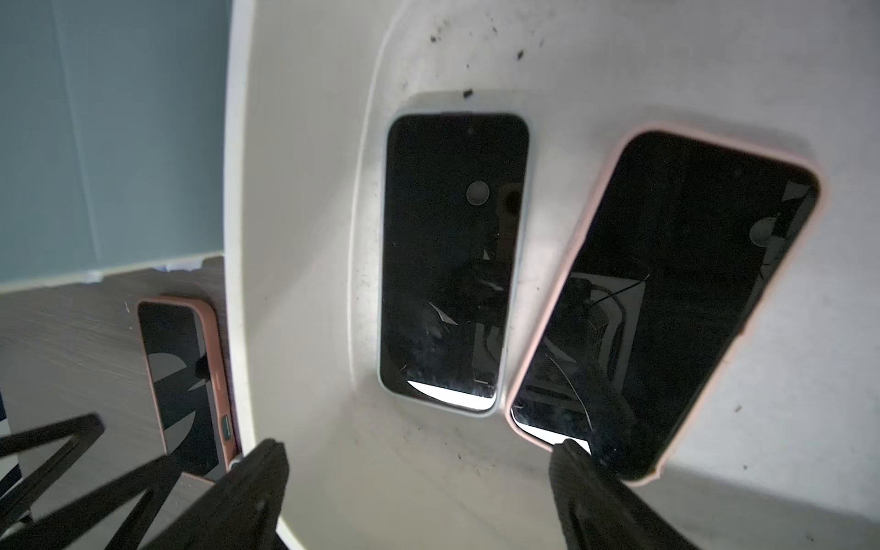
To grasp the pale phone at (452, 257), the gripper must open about 7.3cm.
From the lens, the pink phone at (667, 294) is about 13.7cm away.
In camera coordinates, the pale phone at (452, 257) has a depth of 16.3cm.
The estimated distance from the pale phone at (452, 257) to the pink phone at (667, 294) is 9.9cm.
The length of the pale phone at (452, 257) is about 15.0cm.
